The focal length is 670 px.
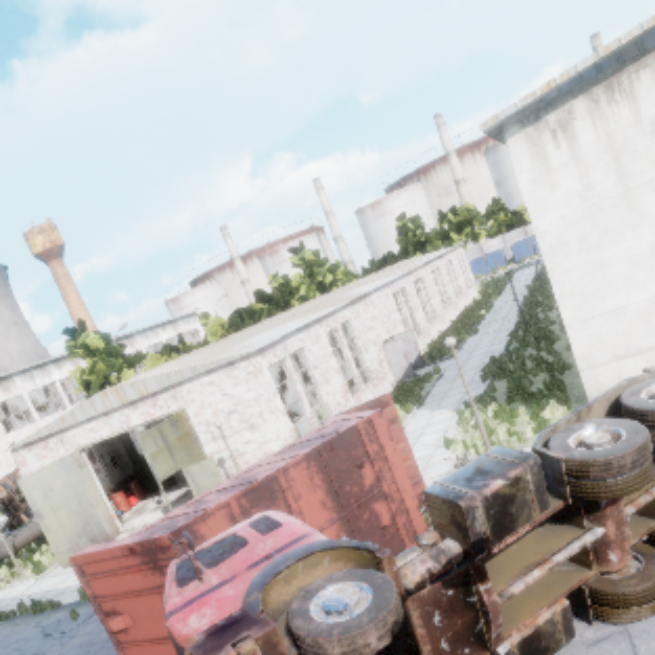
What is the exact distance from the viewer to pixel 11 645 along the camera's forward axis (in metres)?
18.1

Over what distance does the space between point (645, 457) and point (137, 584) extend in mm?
8792

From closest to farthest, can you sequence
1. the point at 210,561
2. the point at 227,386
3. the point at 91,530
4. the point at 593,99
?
the point at 210,561 → the point at 593,99 → the point at 227,386 → the point at 91,530

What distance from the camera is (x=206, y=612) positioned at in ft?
24.3

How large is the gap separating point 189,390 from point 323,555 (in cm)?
1687

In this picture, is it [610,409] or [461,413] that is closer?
[610,409]

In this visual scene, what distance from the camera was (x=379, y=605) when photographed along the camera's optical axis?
6.74m

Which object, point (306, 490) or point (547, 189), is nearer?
point (306, 490)

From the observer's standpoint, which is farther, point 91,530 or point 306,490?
point 91,530

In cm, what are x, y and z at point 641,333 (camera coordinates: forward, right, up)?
(1794, 808, -31)

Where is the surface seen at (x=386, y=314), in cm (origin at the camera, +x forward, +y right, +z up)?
(3834, 321, 41)

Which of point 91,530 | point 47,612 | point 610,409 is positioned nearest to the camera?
point 610,409

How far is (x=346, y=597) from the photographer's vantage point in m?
7.00

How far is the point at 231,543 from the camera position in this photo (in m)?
9.66

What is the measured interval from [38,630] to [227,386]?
32.9 ft

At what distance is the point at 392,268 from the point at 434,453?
36.8 meters

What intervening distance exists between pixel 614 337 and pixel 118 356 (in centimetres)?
3094

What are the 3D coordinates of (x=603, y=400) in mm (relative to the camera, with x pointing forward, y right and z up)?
(10357, 4198, -1184)

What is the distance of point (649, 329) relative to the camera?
703 inches

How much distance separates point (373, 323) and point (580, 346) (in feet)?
59.0

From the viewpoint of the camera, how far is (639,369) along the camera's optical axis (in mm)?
18078

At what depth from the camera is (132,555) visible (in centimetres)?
1154

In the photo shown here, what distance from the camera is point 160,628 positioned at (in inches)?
461
